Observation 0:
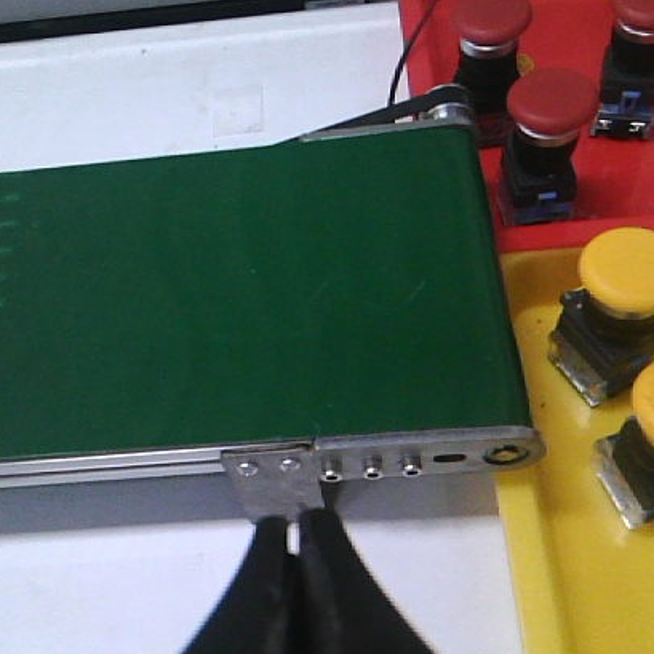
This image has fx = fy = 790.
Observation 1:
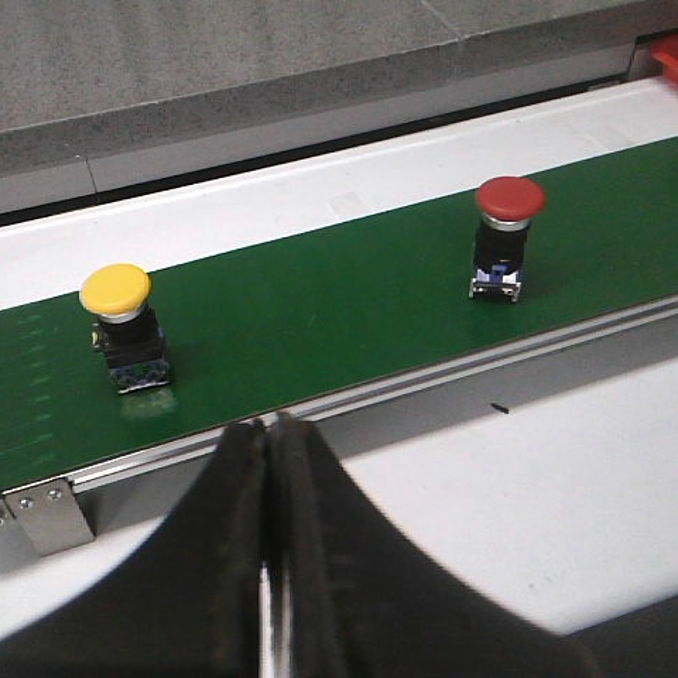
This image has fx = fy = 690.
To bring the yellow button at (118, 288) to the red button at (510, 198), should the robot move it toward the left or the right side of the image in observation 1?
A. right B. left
A
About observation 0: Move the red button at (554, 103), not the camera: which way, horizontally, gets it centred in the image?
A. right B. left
B
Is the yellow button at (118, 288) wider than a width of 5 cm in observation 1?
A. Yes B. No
B
